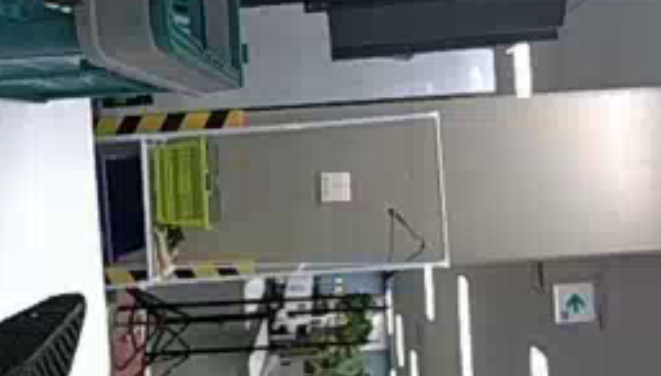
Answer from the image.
Input: depth of the spot at pixel (268, 81)
Report lengths in feet.
Output: That's 7.8 feet.
Input: Along the viewing direction, how far away is the spot at pixel (415, 217)? Report lengths in feet.
Output: About 7.8 feet.
Input: Where along the depth axis is the spot at pixel (453, 91), counting from the camera? Report lengths in feet.
Output: The spot at pixel (453, 91) sits about 7.9 feet away.
Input: Could you estimate how far the spot at pixel (27, 289) is from the camera? Report lengths in feet.
Output: Roughly 2.0 feet from the viewpoint.
Input: Could you check if the spot at pixel (291, 209) is closer to the camera than 4 feet? Answer yes or no.
Output: No
